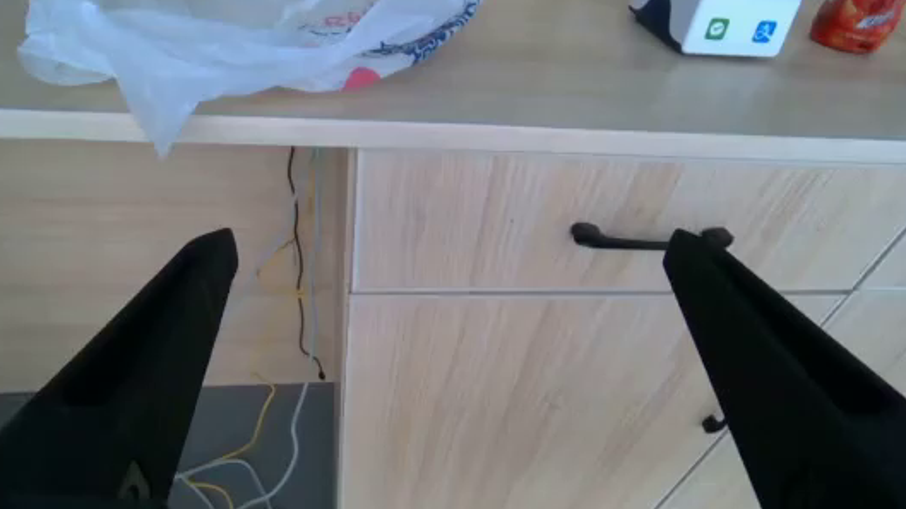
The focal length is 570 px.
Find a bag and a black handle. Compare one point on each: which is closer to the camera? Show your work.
Bag: at (206, 24), depth ≈ 32.7 cm
Black handle: at (588, 235), depth ≈ 42.9 cm
Comparison: 32.7 < 42.9
Closer to the camera: bag
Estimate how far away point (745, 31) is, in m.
0.489
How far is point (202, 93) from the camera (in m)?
0.296
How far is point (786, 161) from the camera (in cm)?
41.7
